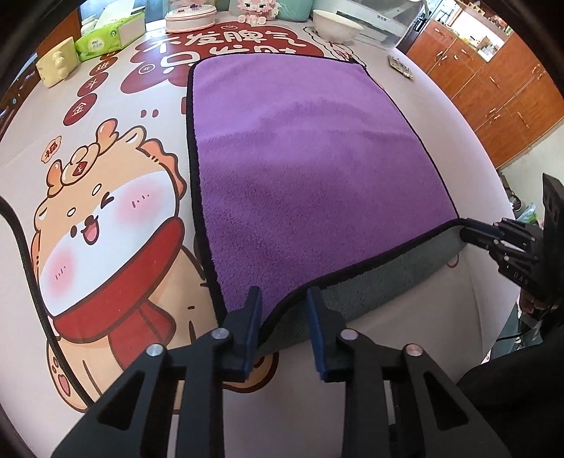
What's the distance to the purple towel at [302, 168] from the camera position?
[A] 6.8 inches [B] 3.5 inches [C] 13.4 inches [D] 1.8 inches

[A] 6.8 inches

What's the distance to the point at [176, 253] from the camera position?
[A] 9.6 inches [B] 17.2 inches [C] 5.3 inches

[C] 5.3 inches

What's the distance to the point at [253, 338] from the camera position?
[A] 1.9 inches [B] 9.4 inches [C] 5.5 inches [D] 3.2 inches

[D] 3.2 inches

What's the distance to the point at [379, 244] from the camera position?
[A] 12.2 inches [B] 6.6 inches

[B] 6.6 inches

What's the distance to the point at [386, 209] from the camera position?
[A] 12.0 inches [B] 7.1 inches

[B] 7.1 inches

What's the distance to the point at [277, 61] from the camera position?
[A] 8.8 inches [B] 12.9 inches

[A] 8.8 inches

